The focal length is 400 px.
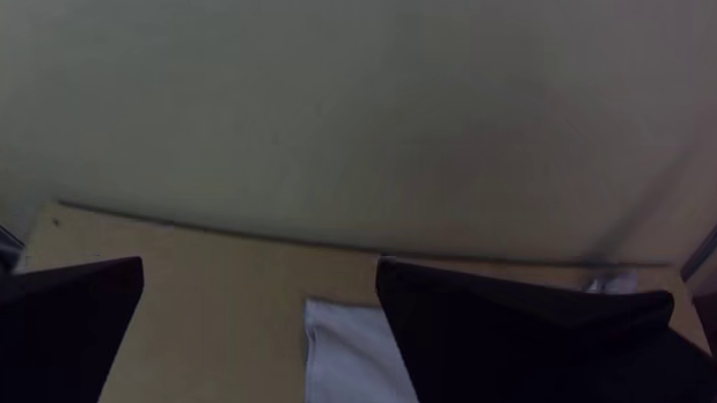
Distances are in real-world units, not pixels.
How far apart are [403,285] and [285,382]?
0.966ft

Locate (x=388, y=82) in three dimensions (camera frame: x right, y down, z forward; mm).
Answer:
(31, -109, 362)

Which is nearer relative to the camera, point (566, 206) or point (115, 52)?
point (115, 52)

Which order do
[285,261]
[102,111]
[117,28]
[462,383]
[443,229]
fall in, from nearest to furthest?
[462,383]
[117,28]
[102,111]
[285,261]
[443,229]

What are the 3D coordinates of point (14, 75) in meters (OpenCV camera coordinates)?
(-0.334, -0.123, 0.273)

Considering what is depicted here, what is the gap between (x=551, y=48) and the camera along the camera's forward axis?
361 millimetres

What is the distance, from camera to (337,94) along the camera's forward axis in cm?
36.2

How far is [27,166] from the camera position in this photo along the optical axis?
34.6cm

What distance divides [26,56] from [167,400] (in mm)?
354

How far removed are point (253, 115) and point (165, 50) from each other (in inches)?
4.06

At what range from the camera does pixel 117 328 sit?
0.262ft

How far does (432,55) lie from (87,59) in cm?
32.1

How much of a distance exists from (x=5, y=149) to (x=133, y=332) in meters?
0.269

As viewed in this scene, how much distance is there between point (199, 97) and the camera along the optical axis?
0.339 m

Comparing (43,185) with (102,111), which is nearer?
(102,111)

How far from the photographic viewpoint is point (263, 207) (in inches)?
17.27

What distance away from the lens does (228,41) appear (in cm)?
30.9

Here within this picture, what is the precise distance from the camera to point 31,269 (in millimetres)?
309

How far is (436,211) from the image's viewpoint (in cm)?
48.2

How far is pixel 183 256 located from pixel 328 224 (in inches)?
6.67

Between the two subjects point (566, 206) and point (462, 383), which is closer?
point (462, 383)

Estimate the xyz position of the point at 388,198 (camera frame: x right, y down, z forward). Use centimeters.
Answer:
(3.5, -0.3, 45.8)

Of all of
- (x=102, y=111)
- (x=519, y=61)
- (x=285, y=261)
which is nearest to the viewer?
(x=102, y=111)
